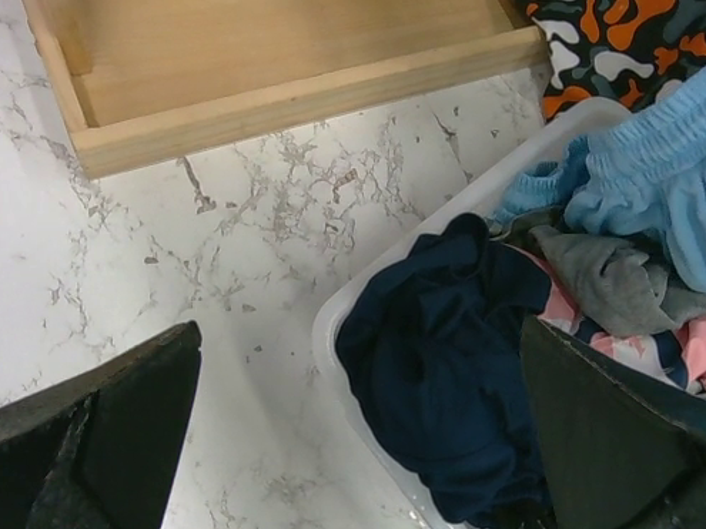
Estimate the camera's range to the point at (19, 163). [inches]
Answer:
17.5
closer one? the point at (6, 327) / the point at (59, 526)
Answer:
point at (59, 526)
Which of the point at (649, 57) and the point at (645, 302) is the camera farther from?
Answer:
point at (649, 57)
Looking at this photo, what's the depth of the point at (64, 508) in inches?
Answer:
3.3
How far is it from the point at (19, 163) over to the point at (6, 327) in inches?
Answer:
5.2
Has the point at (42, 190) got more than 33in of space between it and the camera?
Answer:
no
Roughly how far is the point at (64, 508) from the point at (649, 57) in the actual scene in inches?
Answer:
23.2
